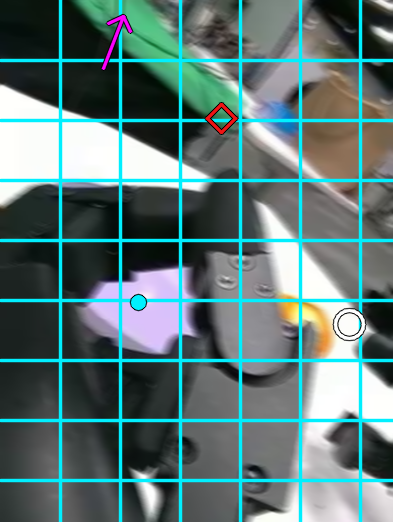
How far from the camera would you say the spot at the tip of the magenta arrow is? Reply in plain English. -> The estimated depth of the spot at the tip of the magenta arrow from the camera is 84.5 cm.
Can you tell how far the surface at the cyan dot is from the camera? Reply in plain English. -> The distance between the camera and the surface at the cyan dot comes out to 35.7 cm.
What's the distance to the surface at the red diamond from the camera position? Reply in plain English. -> Looking through the camera, the surface at the red diamond is about 95.5 cm away.
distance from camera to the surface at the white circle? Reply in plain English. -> From the lens, the surface at the white circle is about 67.4 cm away.
